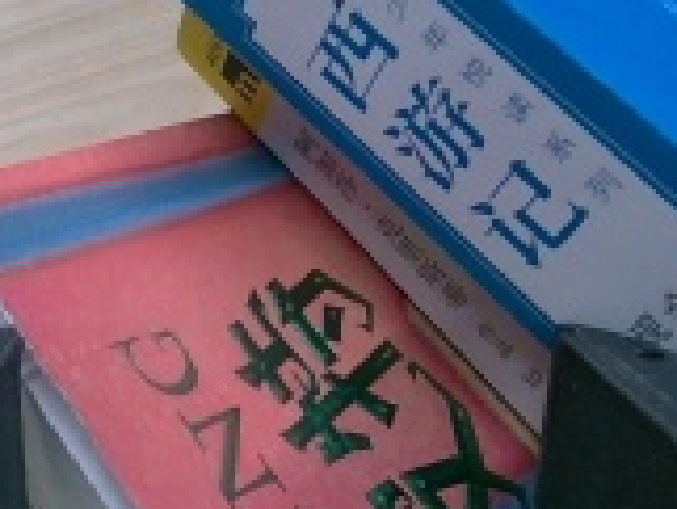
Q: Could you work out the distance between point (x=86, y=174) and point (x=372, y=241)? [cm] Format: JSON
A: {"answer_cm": 4.0}
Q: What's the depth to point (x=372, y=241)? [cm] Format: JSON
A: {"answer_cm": 13.0}
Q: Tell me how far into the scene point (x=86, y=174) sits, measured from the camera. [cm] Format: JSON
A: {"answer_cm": 12.0}
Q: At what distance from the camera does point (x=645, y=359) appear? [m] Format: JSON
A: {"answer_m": 0.086}
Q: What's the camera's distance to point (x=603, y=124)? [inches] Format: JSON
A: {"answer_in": 3.8}
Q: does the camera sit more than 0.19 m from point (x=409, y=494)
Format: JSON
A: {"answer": false}
